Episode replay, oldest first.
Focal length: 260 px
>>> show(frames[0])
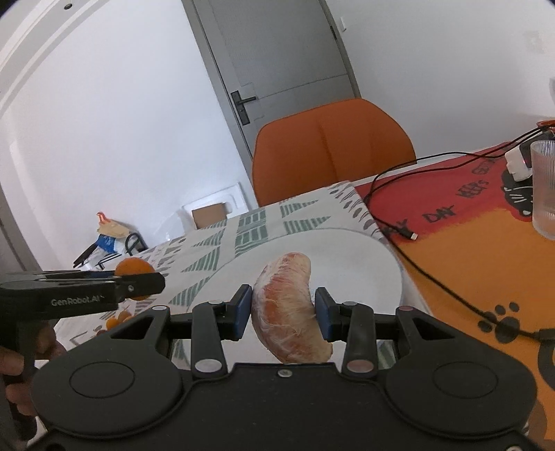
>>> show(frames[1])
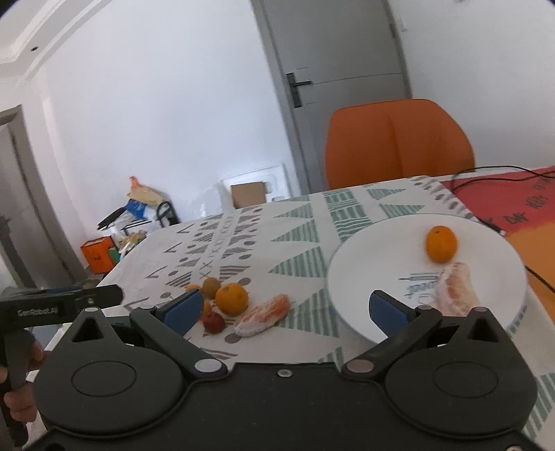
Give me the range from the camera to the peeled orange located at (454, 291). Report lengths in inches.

about 7.7 in

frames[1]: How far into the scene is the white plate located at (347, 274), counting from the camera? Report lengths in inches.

about 10.1 in

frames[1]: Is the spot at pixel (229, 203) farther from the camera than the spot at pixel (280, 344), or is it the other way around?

the spot at pixel (229, 203)

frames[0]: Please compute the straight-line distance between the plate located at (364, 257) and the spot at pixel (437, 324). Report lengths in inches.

about 6.7 in

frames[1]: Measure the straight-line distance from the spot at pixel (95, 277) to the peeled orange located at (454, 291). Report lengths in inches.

about 113.1 in

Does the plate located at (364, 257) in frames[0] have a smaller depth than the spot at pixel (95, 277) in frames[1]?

yes

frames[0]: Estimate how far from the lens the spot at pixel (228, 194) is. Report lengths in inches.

about 68.6 in

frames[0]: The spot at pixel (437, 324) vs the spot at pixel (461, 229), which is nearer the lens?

the spot at pixel (437, 324)

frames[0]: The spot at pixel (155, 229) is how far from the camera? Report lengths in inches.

about 72.8 in

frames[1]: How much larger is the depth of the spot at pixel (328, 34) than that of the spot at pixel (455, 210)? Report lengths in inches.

about 37.5 in

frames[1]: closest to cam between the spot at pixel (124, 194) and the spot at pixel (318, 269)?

the spot at pixel (318, 269)

